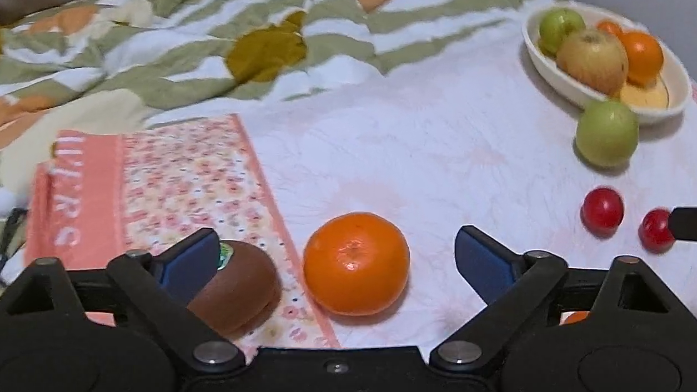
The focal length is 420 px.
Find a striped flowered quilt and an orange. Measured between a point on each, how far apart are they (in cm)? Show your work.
Striped flowered quilt: pixel (171, 41), depth ~ 75.6 cm
Orange: pixel (357, 263), depth ~ 20.2 cm
Difference in the image plane ~ 42.3 cm
Depth difference = 75.6 - 20.2 = 55.4 cm
Distance = sqrt(difference in the image plane**2 + depth difference**2) = sqrt(42.3**2 + 55.4**2) = 69.7 cm
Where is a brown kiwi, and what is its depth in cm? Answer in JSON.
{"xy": [240, 288], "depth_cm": 20.4}
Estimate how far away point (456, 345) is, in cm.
6.4
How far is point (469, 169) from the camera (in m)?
0.295
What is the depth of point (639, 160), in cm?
28.9
